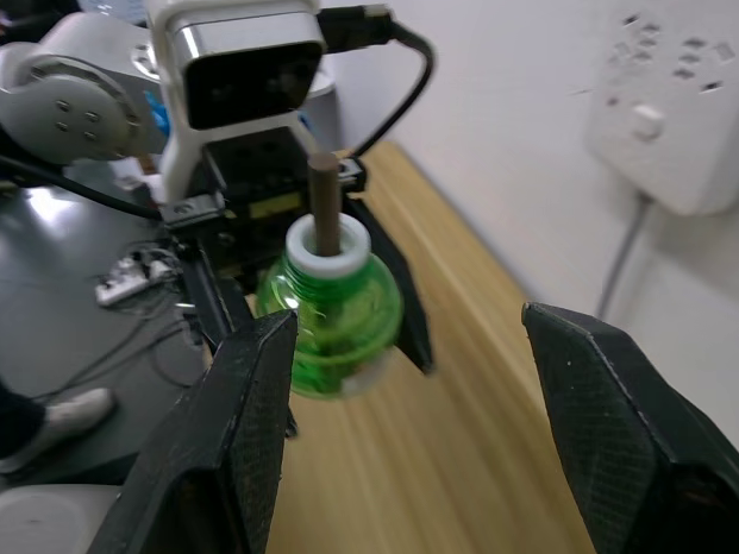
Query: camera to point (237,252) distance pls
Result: approximately 17.3cm
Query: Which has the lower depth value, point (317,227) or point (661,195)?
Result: point (317,227)
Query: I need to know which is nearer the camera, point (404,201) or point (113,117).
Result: point (113,117)
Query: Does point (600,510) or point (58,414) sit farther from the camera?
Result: point (58,414)
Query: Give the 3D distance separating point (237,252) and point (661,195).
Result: approximately 21.2cm
